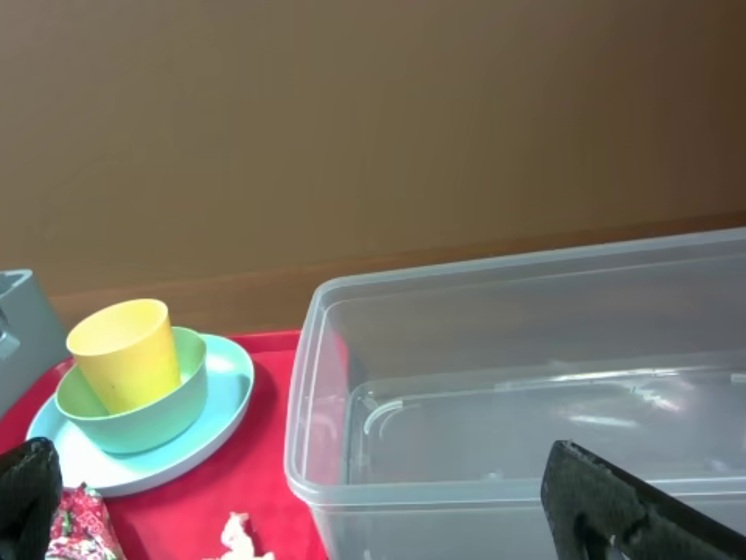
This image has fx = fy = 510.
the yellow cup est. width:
0.064 metres
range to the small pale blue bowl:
0.352 metres
